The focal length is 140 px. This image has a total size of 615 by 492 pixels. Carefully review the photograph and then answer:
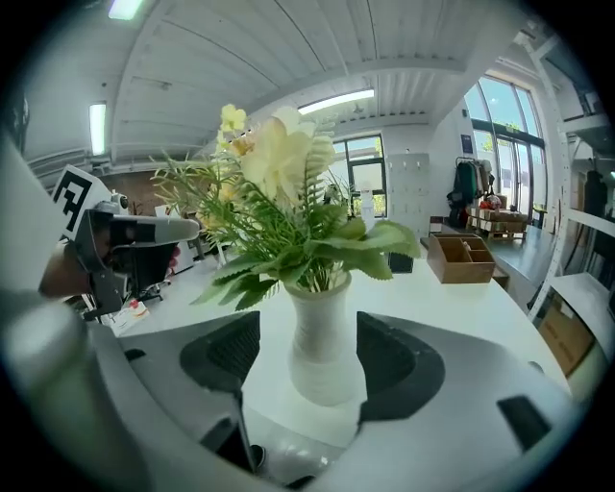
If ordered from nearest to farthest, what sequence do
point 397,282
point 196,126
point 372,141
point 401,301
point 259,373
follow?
point 259,373
point 401,301
point 397,282
point 196,126
point 372,141

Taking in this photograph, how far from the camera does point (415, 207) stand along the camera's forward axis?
2.519 meters

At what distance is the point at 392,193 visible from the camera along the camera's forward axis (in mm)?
2637

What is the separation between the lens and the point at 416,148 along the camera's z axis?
2.451 meters

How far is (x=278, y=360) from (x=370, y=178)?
4.040m

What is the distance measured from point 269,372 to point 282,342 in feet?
0.224

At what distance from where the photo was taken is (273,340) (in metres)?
0.271

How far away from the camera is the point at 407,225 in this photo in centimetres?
269.4

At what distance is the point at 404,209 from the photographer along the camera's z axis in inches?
104.00

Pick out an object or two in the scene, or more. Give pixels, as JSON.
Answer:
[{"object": "white ribbed vase", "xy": [324, 341]}]

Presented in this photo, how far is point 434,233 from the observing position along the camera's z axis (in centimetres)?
269.4

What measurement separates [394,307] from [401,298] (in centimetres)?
4.4

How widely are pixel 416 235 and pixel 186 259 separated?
5154 mm

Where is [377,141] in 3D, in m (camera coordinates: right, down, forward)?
(1.762, -2.541, 2.950)

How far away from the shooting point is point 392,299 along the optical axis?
330 millimetres

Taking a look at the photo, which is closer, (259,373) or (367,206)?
(259,373)

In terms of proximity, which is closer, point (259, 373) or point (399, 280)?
point (259, 373)

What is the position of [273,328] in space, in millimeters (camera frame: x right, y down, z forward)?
(-76, 196, 306)
